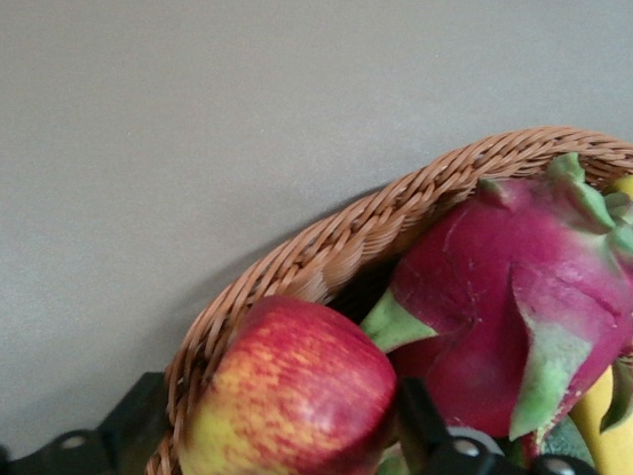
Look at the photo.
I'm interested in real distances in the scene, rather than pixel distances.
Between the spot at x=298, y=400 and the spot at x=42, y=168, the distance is 7 inches.
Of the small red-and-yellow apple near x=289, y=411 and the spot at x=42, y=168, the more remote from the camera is the spot at x=42, y=168.
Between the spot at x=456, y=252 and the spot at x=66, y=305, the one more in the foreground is the spot at x=456, y=252.
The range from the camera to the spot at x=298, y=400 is 5 inches.
